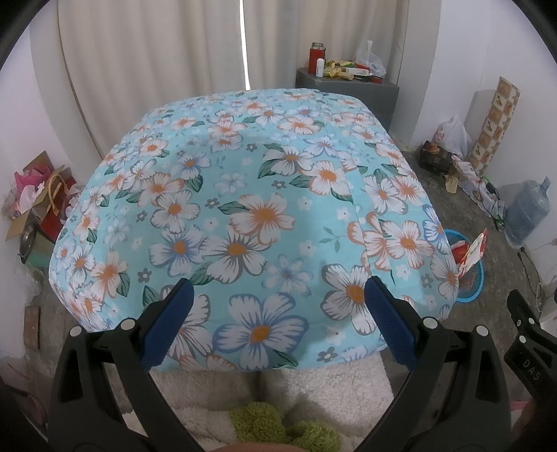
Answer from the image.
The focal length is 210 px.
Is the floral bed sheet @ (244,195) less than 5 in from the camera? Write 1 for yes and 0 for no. 0
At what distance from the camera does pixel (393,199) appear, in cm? roughly 26.4 cm
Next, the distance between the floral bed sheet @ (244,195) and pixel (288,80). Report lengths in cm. roughly 110.2 cm
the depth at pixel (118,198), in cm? roughly 26.4 cm
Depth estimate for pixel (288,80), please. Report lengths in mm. roughly 1034 mm
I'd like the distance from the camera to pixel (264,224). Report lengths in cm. roughly 23.3 cm
